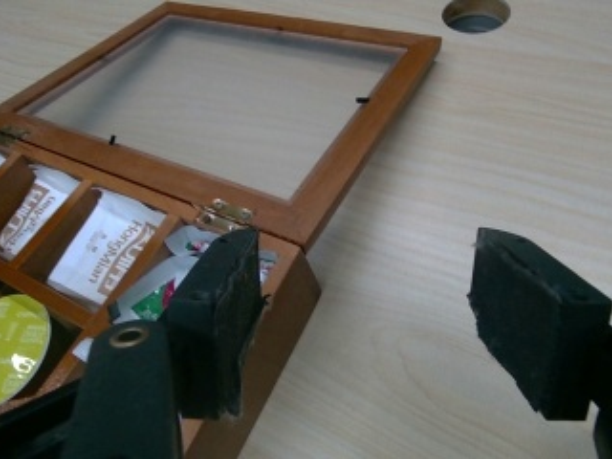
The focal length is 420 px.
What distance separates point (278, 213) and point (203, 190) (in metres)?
0.04

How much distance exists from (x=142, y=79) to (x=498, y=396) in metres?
0.34

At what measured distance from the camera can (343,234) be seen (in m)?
0.24

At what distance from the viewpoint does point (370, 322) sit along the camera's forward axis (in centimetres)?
20.8

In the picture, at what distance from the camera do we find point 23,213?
0.822ft

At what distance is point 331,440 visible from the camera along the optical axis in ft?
0.61

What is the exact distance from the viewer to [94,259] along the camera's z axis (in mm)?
213

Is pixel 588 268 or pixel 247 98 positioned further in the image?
pixel 247 98

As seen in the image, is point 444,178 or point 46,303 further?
point 444,178

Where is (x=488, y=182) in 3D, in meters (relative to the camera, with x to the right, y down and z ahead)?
(0.105, -0.027, 0.233)

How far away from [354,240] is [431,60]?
0.14m

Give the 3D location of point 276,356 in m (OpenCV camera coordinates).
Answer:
(-0.013, 0.059, 0.194)

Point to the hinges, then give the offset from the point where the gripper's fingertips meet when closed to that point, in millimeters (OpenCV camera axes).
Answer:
[224,213], offset (-53, -14, 87)

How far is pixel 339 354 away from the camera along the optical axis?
0.669 ft

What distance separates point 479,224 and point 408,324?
6.8 cm

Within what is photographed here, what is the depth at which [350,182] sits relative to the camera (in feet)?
0.68

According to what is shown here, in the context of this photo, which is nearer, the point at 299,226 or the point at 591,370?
the point at 591,370

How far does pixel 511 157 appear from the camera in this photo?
0.780 feet
